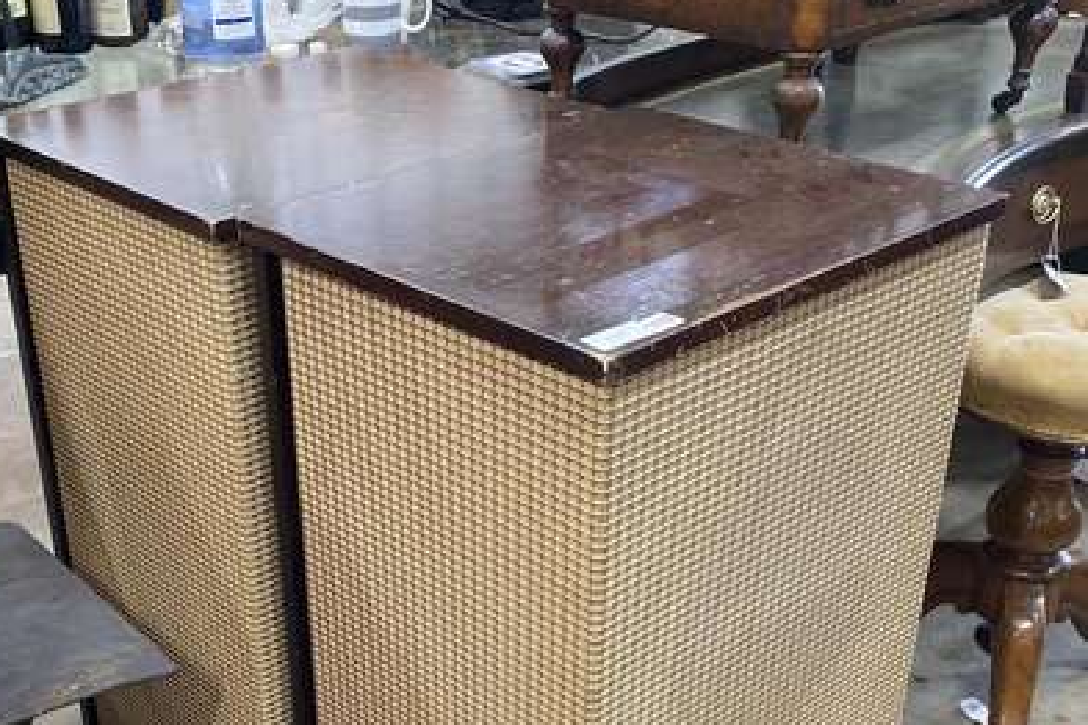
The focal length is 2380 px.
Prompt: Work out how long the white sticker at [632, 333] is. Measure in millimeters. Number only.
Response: 70

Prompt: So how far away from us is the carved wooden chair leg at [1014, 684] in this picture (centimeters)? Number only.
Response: 249.2

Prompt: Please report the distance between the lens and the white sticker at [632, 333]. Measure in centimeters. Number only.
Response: 162.3

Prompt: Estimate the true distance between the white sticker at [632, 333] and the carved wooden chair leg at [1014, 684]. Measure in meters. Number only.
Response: 1.014

